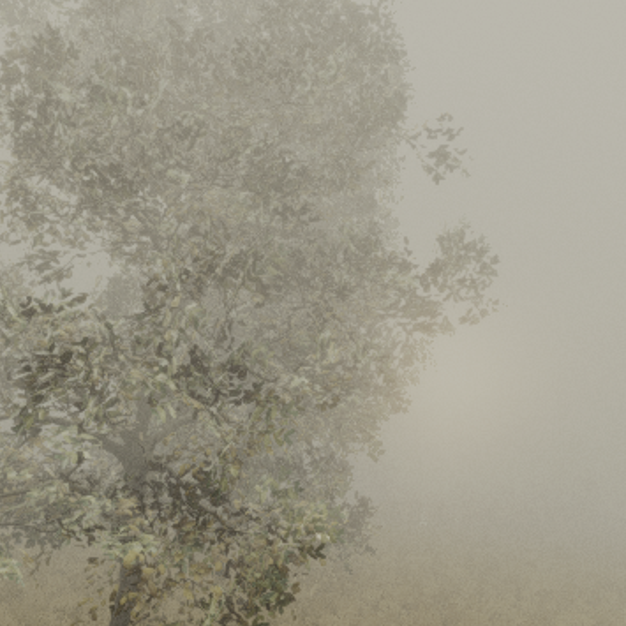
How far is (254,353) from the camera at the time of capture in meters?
9.36

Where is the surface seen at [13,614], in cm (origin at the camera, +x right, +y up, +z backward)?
(-625, -618, -1359)

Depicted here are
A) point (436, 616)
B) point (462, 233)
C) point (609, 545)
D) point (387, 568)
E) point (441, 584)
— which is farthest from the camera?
point (609, 545)

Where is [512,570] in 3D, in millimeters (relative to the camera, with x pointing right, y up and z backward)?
(8155, -10058, -23947)

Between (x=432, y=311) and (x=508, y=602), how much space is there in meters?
11.3

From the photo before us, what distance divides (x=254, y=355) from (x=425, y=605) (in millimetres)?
12479

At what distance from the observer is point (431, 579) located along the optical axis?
21.7 m

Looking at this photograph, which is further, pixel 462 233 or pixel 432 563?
pixel 432 563

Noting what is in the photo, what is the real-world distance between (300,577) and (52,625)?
24.9 ft

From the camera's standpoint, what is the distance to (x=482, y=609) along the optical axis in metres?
17.3

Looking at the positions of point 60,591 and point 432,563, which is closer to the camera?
point 60,591

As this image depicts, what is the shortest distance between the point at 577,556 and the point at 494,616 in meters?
15.5

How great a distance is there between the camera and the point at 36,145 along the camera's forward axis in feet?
30.0

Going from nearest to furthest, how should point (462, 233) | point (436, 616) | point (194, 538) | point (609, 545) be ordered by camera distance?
1. point (194, 538)
2. point (462, 233)
3. point (436, 616)
4. point (609, 545)

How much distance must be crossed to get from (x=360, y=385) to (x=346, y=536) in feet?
19.0

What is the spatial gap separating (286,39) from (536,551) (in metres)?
30.1

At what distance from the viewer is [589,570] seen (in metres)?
25.8

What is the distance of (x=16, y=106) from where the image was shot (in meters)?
8.44

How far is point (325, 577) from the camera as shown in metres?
19.5

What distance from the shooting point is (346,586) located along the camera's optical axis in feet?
60.9

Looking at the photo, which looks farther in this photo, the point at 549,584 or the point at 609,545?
the point at 609,545

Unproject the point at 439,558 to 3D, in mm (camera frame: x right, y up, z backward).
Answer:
(5727, -10408, -26245)

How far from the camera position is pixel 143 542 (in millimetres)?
9180
